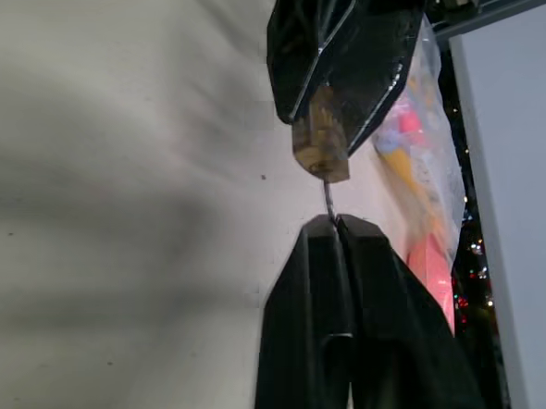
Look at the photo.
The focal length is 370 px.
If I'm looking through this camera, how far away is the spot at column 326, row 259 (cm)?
7.0
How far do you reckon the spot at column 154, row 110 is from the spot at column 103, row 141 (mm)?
26
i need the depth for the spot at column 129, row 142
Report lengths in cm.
12.2
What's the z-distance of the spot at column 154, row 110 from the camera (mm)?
133
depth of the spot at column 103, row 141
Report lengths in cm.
11.5
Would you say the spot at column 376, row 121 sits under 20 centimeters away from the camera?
yes
